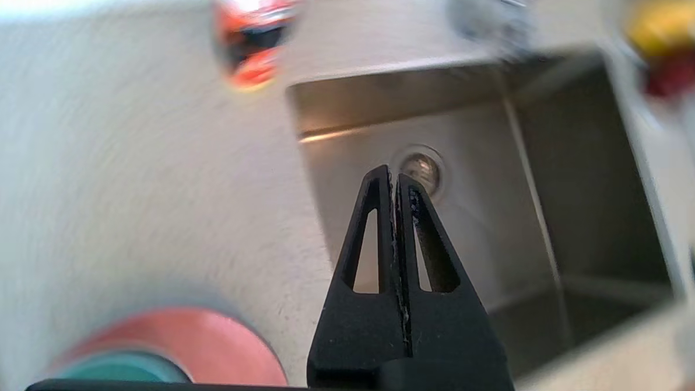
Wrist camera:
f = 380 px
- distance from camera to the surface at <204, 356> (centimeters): 34.8
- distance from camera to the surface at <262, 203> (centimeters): 39.9
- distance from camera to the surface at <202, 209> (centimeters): 38.0
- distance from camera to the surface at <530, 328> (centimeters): 59.3
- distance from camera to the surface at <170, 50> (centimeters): 40.3
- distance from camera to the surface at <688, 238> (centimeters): 57.7
